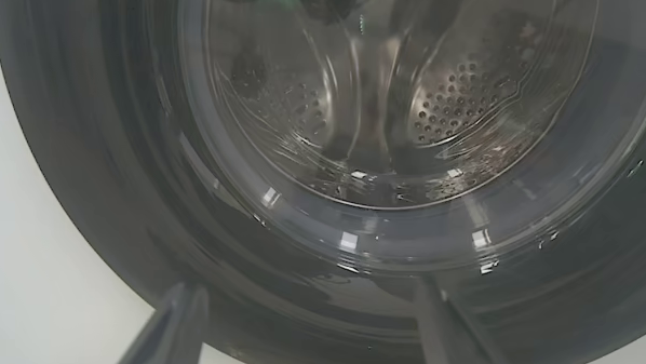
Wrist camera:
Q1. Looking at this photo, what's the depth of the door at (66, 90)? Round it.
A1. It's 30 centimeters away.

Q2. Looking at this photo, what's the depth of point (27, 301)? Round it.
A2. It's 41 centimeters away.

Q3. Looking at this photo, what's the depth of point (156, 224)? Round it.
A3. It's 34 centimeters away.

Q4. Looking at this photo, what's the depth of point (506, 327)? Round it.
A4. It's 37 centimeters away.

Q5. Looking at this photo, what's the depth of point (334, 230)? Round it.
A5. It's 39 centimeters away.

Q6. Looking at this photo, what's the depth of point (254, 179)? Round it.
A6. It's 37 centimeters away.

